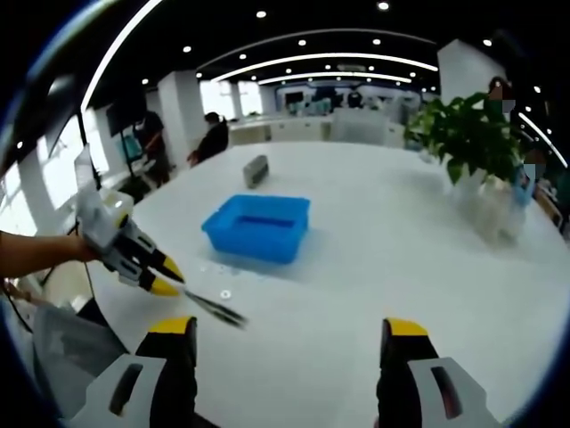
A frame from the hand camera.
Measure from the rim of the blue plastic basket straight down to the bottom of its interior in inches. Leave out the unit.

2.0

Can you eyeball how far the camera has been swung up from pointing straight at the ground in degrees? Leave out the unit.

57

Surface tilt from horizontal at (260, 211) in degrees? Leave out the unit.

79

